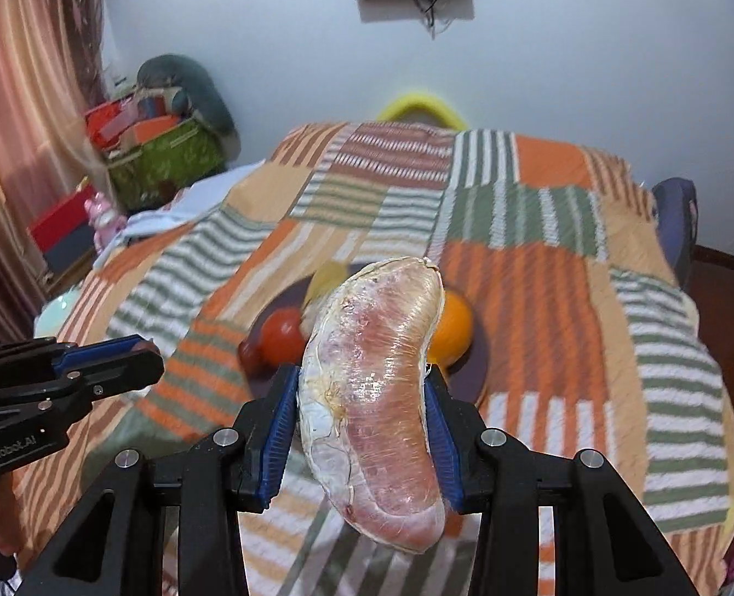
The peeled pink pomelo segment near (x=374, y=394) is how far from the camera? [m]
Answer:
Depth: 0.104 m.
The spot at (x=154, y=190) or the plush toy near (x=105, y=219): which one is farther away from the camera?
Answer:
The spot at (x=154, y=190), it's more distant.
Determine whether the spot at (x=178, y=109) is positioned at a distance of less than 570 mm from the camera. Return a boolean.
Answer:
False
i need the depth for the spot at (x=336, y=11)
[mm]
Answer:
Looks like 928 mm.
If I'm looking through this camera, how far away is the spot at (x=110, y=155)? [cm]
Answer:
The depth is 115.0 cm.
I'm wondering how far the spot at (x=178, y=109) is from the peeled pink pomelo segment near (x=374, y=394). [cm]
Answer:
Straight line: 164.9 cm.
